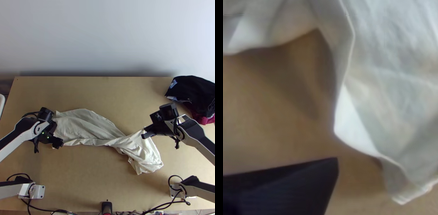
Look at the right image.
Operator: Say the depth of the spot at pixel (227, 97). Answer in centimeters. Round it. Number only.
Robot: 16
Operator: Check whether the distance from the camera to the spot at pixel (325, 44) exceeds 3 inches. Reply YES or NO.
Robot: YES.
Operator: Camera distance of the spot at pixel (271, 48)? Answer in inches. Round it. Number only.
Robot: 6
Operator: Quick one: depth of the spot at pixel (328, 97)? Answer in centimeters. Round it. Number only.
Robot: 14
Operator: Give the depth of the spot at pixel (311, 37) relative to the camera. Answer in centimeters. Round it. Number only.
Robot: 14
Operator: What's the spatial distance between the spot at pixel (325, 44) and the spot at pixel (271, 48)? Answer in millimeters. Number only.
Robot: 41
